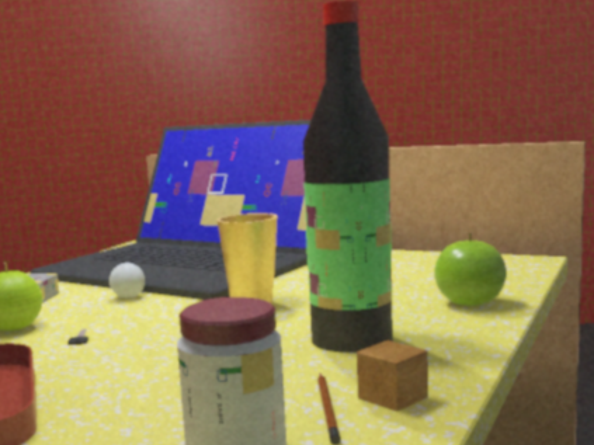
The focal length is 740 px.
> Farther one, the pen seen at (329, 410) or the laptop seen at (193, 205)?
laptop
> please estimate depth for the cup seen at (249, 254)
Measure in cm.
80.6
> distance pixel (538, 385) and the cup seen at (249, 254)
Measure in cm.
55.4
> Camera-to-pixel (538, 385) range? Measure in cm.
112.2
